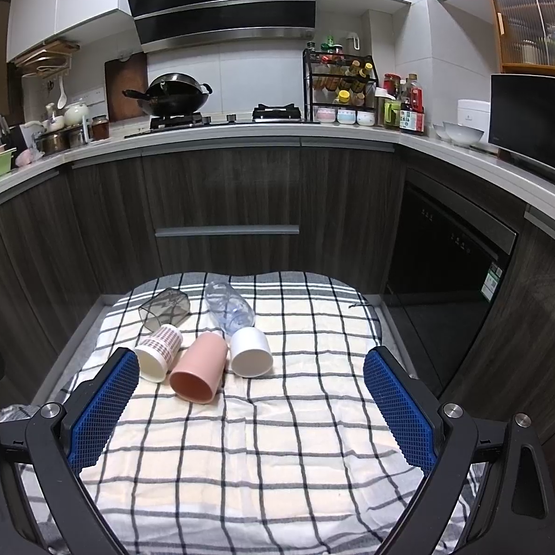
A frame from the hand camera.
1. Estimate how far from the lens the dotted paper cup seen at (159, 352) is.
441 mm
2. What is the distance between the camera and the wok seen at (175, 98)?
1034 mm
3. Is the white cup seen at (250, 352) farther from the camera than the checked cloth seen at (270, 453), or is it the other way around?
the white cup
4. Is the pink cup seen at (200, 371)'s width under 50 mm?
no
